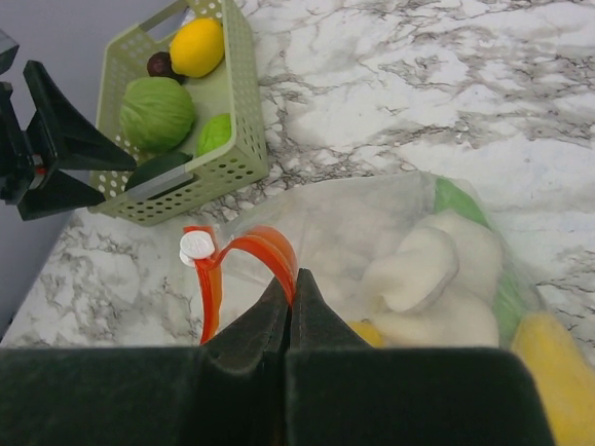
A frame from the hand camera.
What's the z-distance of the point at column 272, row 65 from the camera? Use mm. It's roughly 539 mm from the lens.
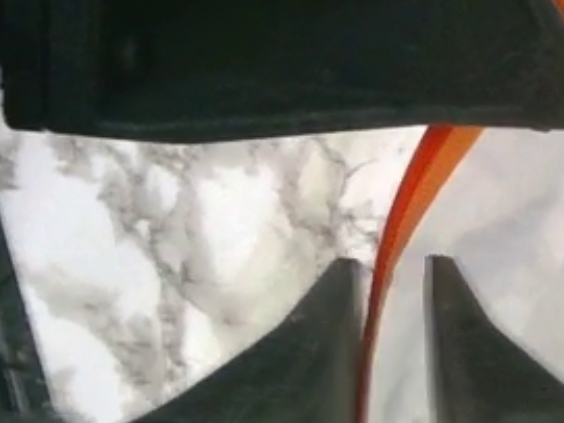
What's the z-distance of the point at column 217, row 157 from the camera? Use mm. It's roughly 516 mm from the lens.
